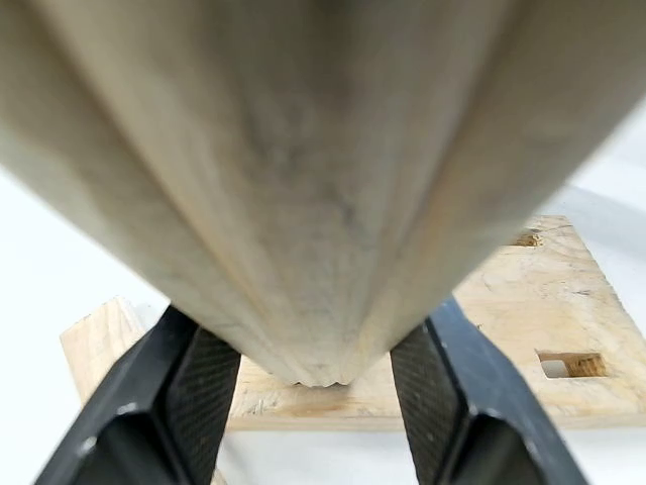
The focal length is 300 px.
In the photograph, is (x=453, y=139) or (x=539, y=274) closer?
(x=453, y=139)

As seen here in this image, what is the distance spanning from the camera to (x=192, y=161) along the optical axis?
0.039m

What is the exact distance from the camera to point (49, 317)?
0.574ft

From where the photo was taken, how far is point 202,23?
29 mm

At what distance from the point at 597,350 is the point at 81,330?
0.227 metres

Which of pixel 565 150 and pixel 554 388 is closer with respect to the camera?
pixel 565 150

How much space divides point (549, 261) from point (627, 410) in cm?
6.5

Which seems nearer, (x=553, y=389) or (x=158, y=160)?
(x=158, y=160)

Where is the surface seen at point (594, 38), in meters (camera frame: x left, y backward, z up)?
(-0.027, -0.029, 0.021)

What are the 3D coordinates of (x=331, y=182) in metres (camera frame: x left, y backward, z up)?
(-0.001, -0.041, 0.010)

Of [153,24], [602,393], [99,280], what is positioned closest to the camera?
[153,24]

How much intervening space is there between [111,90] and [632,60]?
0.055 meters

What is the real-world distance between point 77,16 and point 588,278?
183mm

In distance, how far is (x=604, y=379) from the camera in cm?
11.4

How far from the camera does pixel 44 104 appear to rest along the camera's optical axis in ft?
0.107

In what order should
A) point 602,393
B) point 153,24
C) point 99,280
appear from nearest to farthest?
point 153,24, point 602,393, point 99,280

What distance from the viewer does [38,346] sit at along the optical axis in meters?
0.166

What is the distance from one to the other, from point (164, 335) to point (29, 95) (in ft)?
0.146

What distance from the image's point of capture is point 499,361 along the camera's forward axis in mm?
57

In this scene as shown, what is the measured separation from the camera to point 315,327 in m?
0.065

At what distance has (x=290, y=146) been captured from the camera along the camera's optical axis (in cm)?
3.7

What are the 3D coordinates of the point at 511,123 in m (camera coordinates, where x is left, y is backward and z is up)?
(-0.021, -0.035, 0.015)
